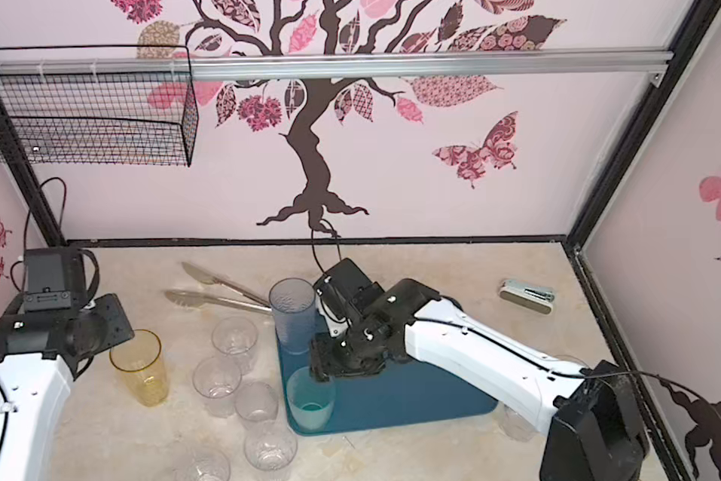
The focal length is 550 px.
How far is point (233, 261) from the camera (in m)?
1.214
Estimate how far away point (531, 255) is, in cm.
120.9
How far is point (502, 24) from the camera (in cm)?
91.3
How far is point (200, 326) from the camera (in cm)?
110.0
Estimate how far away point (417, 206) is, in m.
1.237
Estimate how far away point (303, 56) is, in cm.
94.0
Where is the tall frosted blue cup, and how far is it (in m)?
(293, 299), 1.012 m
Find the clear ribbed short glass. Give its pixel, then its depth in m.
(203, 476), 0.886 m
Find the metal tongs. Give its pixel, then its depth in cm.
(224, 292), 113.7 cm
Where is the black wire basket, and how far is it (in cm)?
(139, 120), 81.7 cm
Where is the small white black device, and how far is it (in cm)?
(540, 299), 110.9 cm
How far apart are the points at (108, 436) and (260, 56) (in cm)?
71.1
